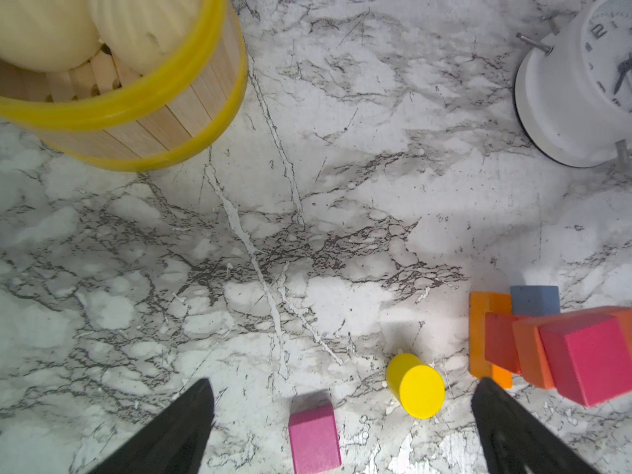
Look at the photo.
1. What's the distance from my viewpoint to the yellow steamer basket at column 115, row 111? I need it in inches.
Roughly 6.0 in.
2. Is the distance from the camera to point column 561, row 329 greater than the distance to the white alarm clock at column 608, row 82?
nope
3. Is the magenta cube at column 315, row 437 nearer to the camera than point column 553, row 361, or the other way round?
Point column 553, row 361 is nearer the lens.
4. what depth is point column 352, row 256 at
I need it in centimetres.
Looks like 20.1 cm.
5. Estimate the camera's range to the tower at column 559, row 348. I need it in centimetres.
I'd say 11.0 cm.
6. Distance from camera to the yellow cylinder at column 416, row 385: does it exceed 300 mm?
nope
